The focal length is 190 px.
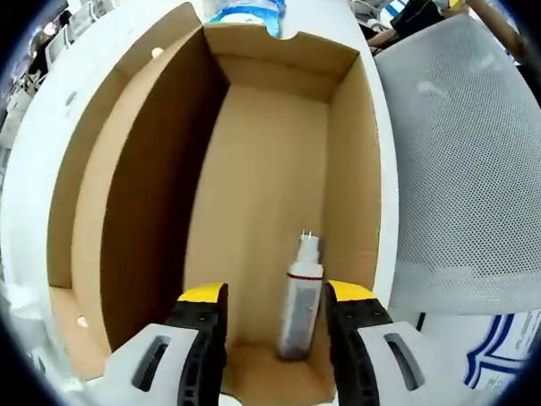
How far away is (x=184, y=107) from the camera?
139 mm

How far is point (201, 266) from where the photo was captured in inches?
6.18

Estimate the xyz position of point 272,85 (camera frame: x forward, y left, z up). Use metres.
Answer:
(0.191, -0.001, 0.136)

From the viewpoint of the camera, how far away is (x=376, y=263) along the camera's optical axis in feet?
0.290

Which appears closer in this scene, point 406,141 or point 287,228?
point 287,228

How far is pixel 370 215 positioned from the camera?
0.102 metres

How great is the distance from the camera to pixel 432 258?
0.151 metres

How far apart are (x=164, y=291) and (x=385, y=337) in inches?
6.84

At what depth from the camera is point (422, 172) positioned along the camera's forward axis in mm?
190

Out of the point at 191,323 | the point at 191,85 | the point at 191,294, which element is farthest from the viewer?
the point at 191,85

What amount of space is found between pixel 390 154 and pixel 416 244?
0.152m

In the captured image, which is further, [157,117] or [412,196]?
[412,196]

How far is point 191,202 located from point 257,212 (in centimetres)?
6.3

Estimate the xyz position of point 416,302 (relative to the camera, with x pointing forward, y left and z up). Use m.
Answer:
(0.146, -0.167, -0.117)

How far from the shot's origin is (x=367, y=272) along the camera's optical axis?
0.094 metres

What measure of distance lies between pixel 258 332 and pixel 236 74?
273 millimetres

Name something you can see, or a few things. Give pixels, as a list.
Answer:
- white round table (39, 140)

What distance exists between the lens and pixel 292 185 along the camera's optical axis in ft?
0.592
